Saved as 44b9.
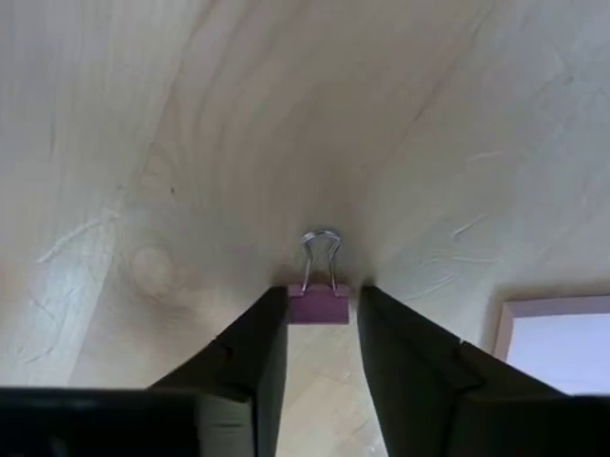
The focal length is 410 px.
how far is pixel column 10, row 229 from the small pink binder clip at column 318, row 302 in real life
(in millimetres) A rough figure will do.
72 mm
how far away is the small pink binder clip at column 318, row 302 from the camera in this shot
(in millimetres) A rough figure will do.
98 mm
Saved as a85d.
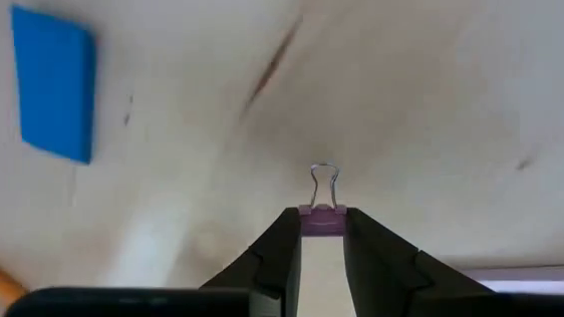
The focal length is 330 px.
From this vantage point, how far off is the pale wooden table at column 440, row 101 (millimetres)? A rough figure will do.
107 mm
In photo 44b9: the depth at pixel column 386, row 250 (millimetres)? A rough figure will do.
94 mm
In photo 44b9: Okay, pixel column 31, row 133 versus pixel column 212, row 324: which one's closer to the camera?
pixel column 31, row 133
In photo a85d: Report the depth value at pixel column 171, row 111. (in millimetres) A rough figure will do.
113 mm
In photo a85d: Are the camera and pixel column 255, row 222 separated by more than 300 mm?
no
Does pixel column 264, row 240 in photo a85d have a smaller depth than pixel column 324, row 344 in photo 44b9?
yes
